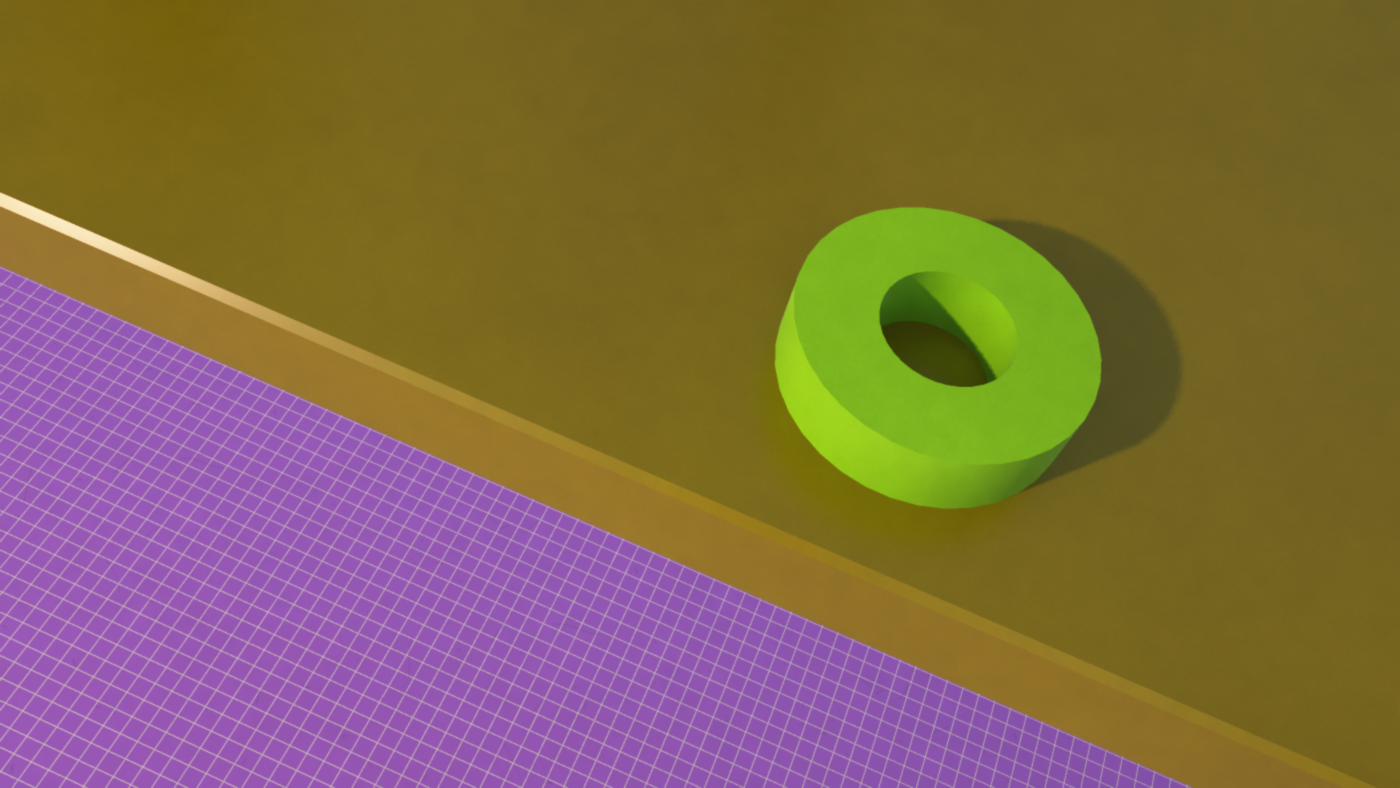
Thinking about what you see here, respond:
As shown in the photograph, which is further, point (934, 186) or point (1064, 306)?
point (934, 186)

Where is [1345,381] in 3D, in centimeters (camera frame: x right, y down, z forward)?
(16.2, -0.3, 32.5)

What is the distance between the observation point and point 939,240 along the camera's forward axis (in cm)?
30.2

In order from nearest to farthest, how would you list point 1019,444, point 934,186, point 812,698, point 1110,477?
point 1019,444
point 1110,477
point 934,186
point 812,698

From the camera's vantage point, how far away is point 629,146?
1.076ft

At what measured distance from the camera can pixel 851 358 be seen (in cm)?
27.8

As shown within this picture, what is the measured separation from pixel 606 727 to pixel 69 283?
89.6 cm

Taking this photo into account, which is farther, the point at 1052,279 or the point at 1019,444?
the point at 1052,279

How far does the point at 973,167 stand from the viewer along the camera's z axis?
1.133 feet

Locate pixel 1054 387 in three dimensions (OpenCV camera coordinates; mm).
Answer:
(78, -1, 283)

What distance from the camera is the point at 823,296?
0.938ft

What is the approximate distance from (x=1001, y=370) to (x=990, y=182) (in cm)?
7.0

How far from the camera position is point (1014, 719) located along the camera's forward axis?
47.57 inches

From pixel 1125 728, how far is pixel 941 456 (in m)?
0.07

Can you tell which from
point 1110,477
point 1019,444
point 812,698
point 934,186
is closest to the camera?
point 1019,444

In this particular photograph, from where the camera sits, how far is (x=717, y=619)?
1214 millimetres

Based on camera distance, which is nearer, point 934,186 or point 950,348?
point 950,348

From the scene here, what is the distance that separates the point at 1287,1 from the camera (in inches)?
16.26

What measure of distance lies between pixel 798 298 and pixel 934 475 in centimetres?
4.9

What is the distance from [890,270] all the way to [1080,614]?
86 mm

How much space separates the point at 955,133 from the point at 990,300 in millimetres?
74

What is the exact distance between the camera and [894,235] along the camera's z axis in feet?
0.98

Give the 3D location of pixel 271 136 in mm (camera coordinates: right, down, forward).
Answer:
(-103, -62, 310)
